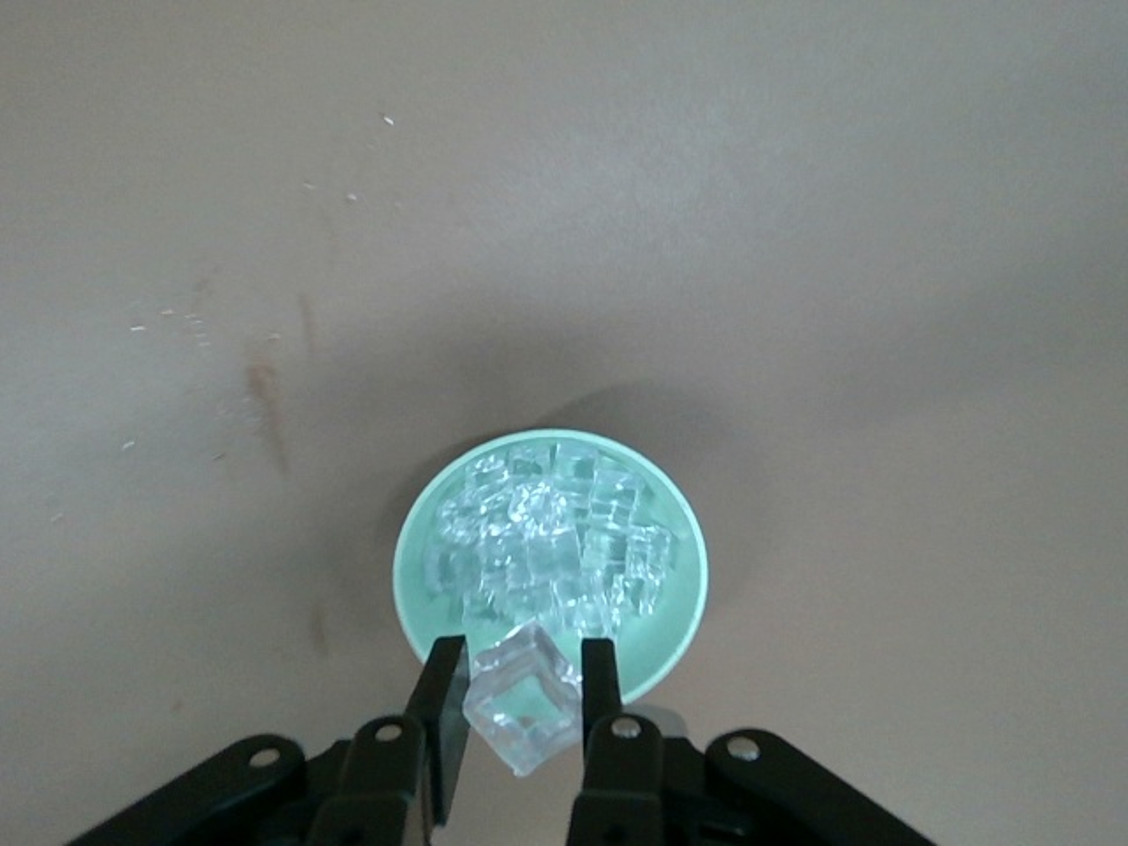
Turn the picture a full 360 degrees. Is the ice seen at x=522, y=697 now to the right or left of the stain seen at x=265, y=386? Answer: right
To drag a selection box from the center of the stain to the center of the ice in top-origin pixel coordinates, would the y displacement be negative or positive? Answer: positive
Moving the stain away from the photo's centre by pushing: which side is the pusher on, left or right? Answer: right
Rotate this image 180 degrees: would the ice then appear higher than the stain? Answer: yes
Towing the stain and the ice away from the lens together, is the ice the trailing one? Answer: yes
